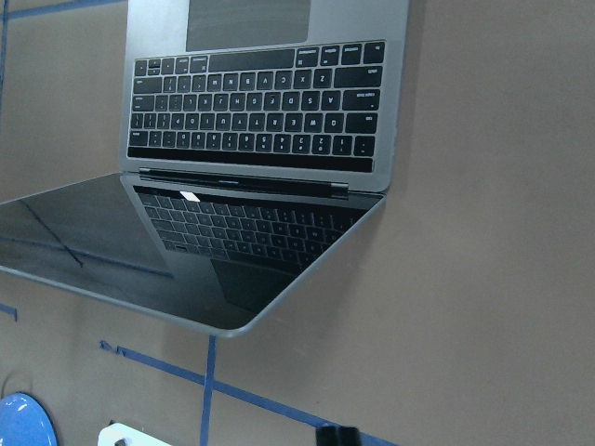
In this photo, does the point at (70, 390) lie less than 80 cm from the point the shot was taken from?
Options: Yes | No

Yes

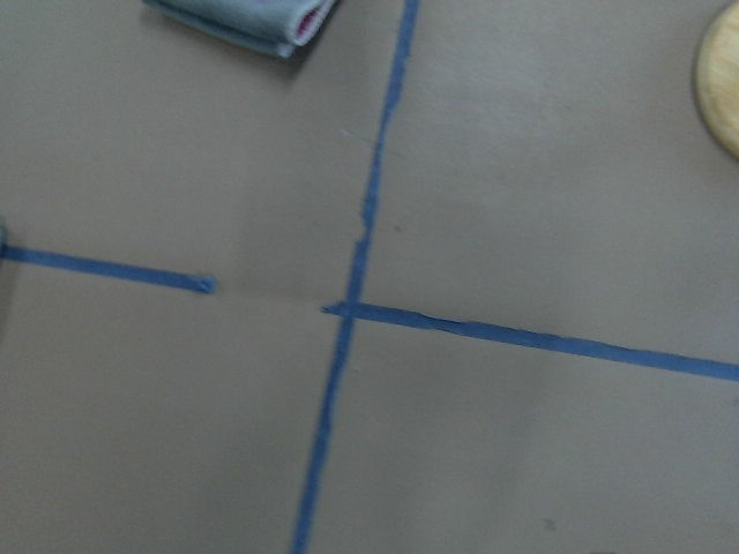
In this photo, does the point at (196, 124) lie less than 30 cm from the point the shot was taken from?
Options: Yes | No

No

